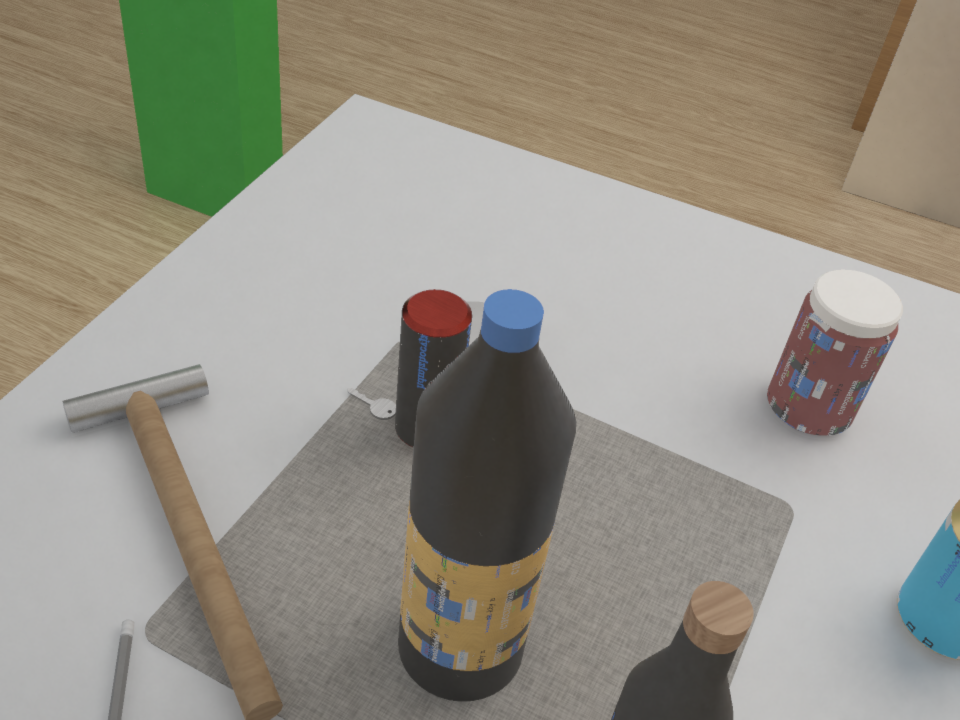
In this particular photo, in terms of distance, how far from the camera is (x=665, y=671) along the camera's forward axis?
0.536 m

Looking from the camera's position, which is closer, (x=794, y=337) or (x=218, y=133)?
(x=794, y=337)

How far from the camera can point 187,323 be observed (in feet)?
3.098

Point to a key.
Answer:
(377, 405)

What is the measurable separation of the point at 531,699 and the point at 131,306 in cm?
50.9

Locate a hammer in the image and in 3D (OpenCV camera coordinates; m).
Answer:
(186,521), at (-0.211, 0.116, 0.757)

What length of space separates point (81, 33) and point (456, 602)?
2441 mm

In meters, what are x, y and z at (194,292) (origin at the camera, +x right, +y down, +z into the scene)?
(-0.265, -0.063, 0.975)

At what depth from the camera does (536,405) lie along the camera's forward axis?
0.540m

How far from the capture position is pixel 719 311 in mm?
1030

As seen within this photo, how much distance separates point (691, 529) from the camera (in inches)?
32.63

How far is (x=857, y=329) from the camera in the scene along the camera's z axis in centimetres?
83.1

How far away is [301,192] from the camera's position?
1.104 meters

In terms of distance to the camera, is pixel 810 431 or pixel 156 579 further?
pixel 810 431

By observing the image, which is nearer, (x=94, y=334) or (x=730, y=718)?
(x=730, y=718)

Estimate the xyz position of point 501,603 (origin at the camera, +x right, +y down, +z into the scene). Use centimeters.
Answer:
(1.3, 14.5, 62.8)

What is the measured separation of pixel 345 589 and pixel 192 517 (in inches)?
4.81

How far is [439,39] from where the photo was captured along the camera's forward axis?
9.191 ft

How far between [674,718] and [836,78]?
265.8 cm
